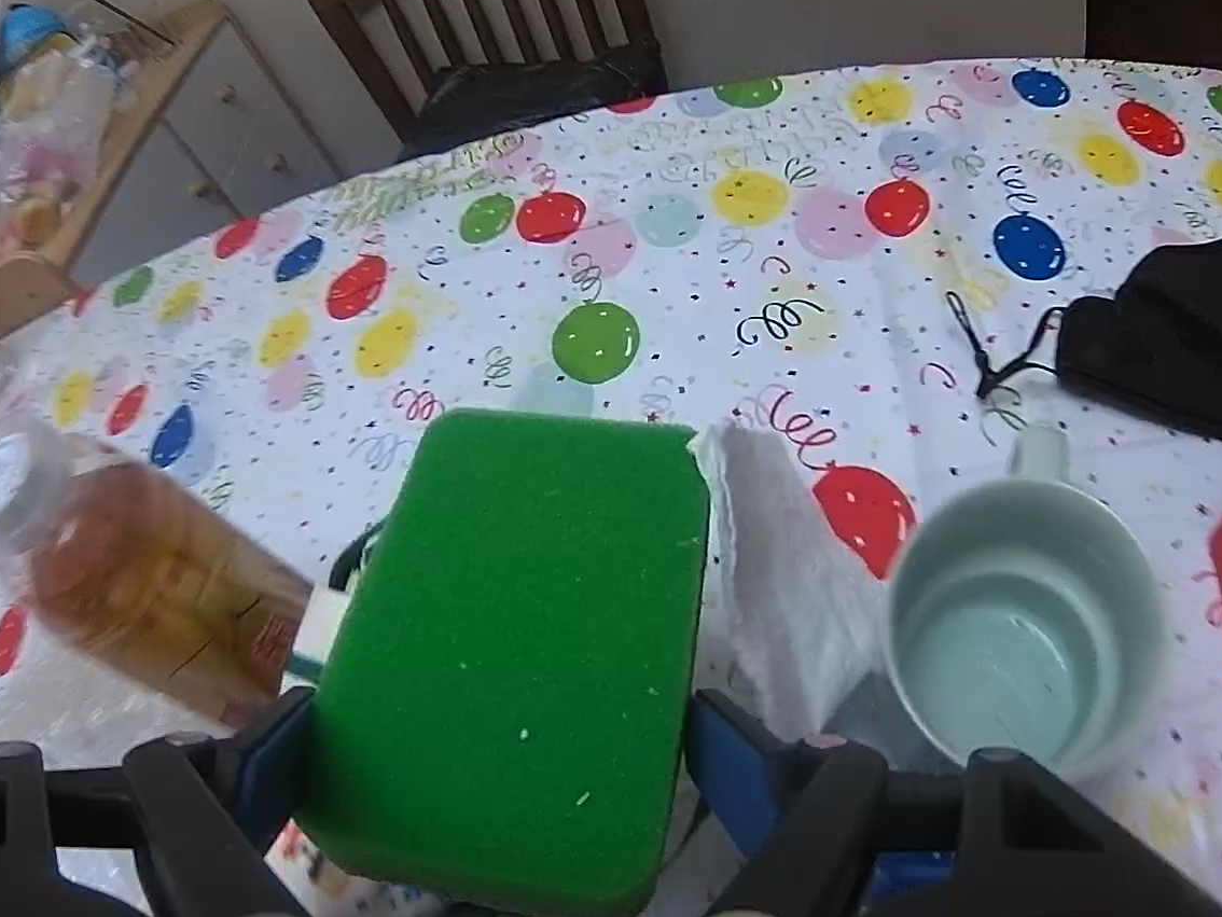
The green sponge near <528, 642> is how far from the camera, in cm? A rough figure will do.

14 centimetres

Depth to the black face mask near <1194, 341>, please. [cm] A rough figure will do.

24 centimetres

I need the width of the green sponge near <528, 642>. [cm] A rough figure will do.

6 centimetres

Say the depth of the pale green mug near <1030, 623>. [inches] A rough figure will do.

9 inches

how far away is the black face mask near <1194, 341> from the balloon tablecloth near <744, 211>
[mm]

230 millimetres

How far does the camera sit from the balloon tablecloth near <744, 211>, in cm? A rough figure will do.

38 centimetres

